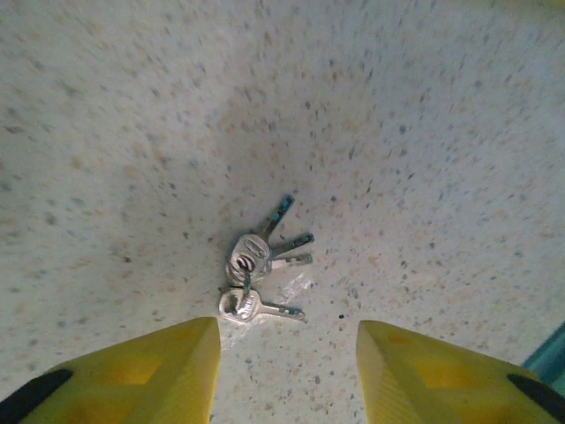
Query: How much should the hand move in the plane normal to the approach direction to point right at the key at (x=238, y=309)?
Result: The gripper should go 1.9 cm to the left and 2.4 cm down.
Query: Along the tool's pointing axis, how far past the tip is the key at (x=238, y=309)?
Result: Around 3.6 cm to go.
